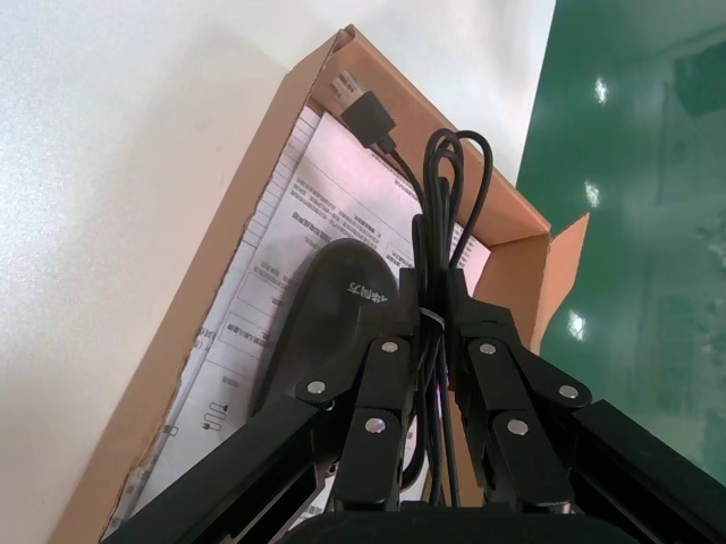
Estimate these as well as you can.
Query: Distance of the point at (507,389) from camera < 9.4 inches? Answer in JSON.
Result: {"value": true}
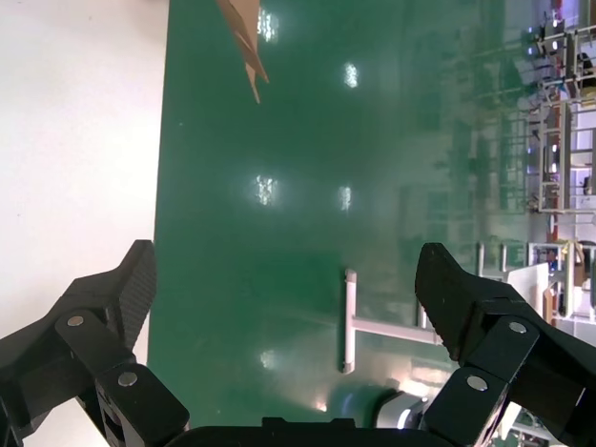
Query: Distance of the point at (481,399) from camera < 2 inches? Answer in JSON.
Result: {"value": false}
